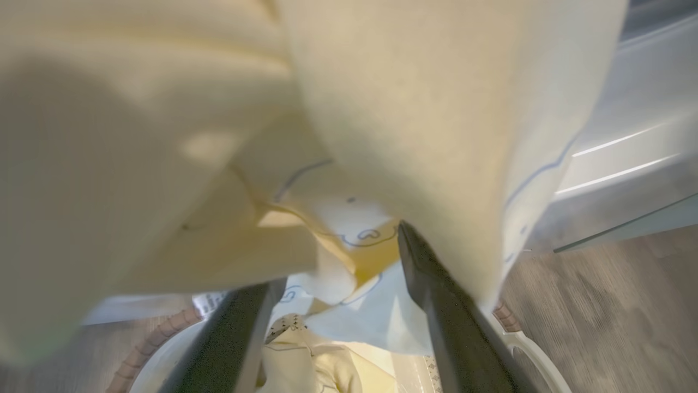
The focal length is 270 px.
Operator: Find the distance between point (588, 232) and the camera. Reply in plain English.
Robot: 10.4in, roughly.
